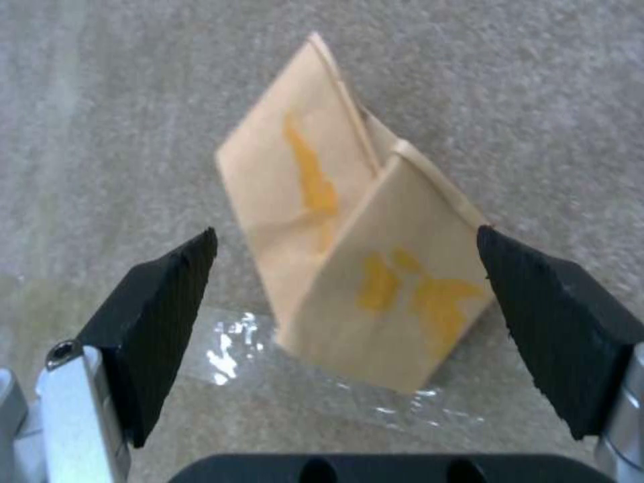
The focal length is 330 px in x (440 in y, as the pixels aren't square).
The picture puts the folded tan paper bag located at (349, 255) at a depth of 143 mm.
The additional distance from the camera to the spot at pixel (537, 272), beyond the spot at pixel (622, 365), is 22 mm.
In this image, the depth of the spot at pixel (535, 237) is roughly 178 mm.
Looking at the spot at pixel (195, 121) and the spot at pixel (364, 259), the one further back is the spot at pixel (195, 121).
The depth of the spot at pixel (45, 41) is 383 mm.
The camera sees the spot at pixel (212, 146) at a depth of 270 mm.
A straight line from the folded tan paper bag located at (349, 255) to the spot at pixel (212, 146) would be 176 mm long.
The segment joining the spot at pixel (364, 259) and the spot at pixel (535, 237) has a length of 104 mm.
